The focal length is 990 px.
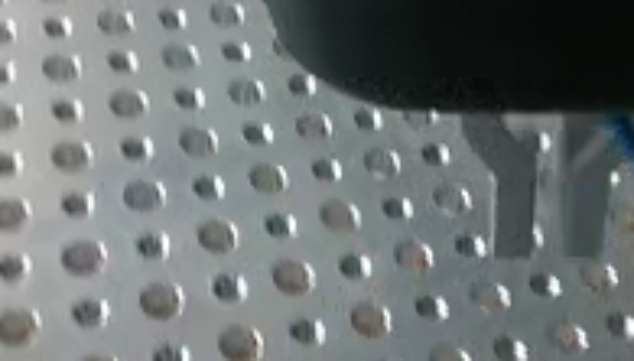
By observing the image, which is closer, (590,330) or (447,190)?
(590,330)

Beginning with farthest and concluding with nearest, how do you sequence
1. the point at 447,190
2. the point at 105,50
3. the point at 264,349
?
the point at 105,50 > the point at 447,190 > the point at 264,349

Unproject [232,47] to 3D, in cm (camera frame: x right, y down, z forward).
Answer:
(-2.2, -3.5, 27.0)

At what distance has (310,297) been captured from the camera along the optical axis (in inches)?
8.73

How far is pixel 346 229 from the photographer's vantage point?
0.772 ft

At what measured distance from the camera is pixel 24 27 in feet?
0.878

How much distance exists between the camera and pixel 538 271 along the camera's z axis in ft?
0.751

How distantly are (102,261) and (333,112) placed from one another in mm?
69

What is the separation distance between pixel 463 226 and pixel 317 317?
0.043 meters

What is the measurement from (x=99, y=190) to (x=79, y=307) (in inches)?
1.22

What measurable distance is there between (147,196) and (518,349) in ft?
0.303

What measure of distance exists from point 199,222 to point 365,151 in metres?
0.045

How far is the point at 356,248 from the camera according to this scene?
0.230 m

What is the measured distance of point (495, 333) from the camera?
21.8 cm

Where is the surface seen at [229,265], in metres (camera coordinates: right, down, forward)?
(-0.019, 0.019, 0.226)

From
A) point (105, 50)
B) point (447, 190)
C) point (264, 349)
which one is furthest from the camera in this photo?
point (105, 50)

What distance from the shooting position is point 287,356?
0.213 meters

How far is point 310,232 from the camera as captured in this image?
23.3 centimetres

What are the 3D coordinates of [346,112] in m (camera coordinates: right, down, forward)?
(0.008, -0.018, 0.257)

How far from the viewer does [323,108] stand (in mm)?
257

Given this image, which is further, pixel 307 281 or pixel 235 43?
pixel 235 43

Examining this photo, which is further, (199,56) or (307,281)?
(199,56)

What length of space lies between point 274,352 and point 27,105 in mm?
89
